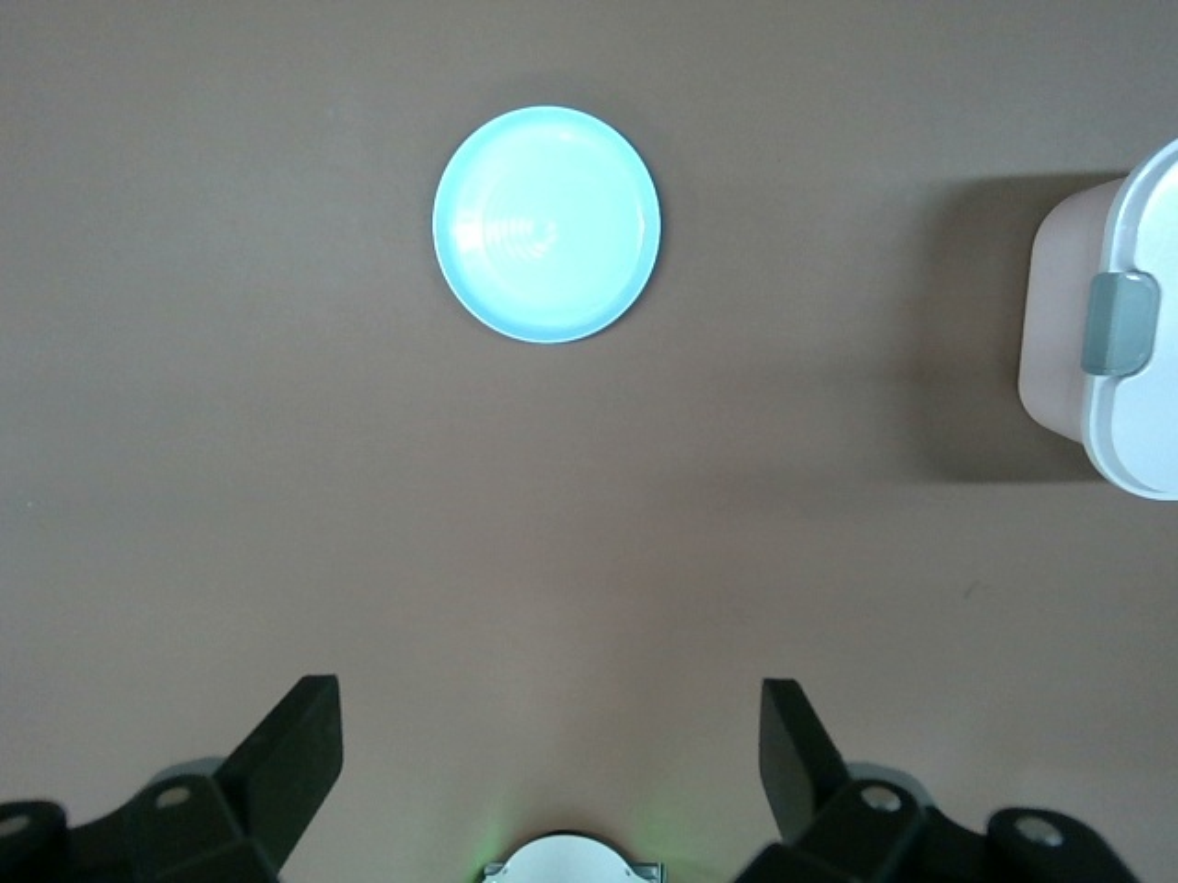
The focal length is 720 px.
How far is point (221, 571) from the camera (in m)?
0.678
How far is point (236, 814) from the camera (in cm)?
11.2
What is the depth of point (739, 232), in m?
0.592
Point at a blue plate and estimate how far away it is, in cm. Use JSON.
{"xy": [545, 206], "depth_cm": 58.3}
